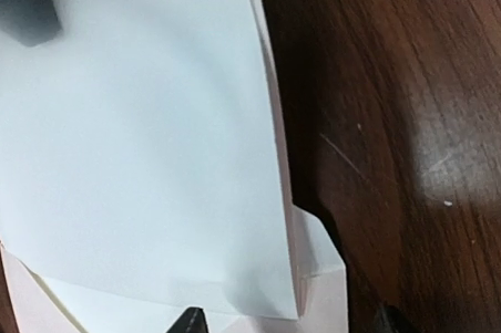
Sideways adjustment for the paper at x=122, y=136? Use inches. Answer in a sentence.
The side offset from the fingertips to the paper at x=122, y=136 works out to 2.1 inches to the left.
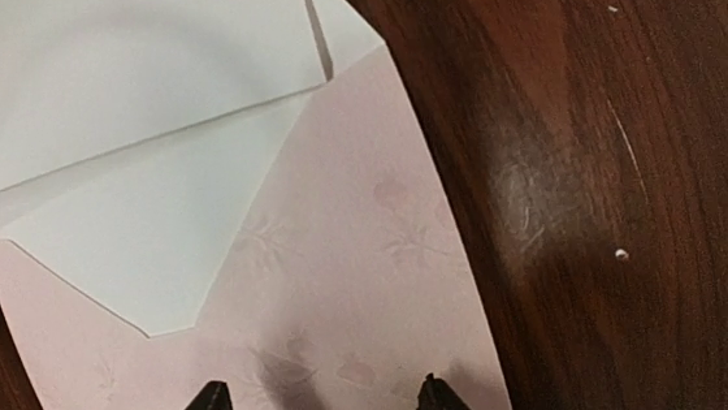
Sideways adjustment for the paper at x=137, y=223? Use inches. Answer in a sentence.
The side offset from the fingertips to the paper at x=137, y=223 works out to 2.1 inches to the left.
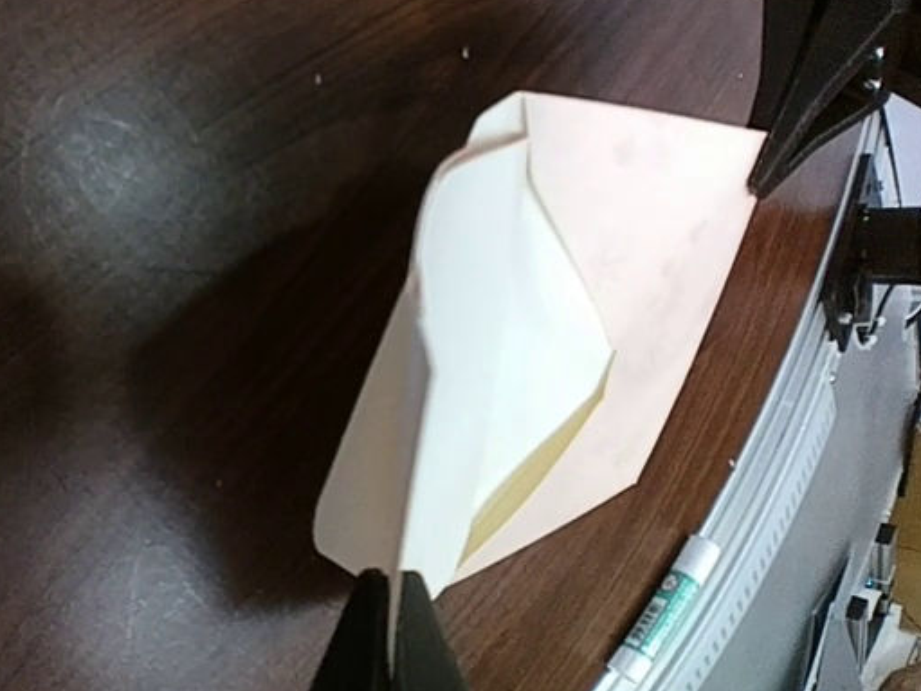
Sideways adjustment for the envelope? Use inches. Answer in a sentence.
The side offset from the fingertips to the envelope works out to 1.9 inches to the right.
